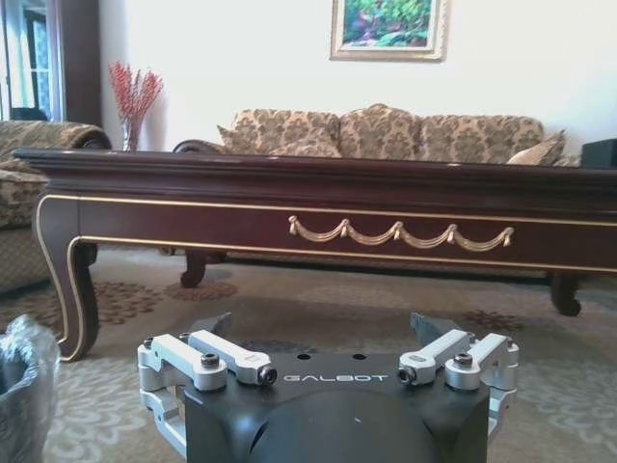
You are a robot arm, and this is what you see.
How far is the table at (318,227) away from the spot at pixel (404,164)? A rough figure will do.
about 22cm

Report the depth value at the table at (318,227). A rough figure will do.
about 81cm

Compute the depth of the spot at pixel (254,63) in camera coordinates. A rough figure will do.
about 282cm

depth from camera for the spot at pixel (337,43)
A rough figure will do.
about 273cm

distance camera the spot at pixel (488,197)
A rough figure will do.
about 75cm

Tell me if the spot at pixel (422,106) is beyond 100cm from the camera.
yes

